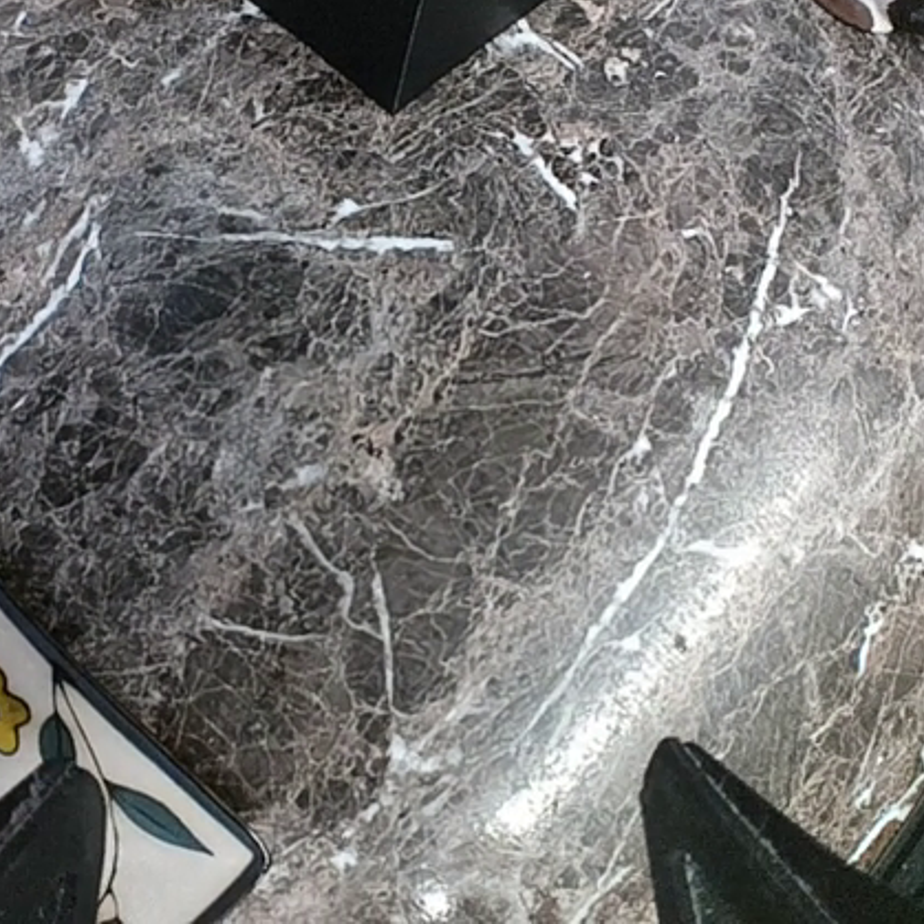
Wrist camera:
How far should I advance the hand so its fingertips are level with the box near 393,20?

Approximately 20.7 centimeters.

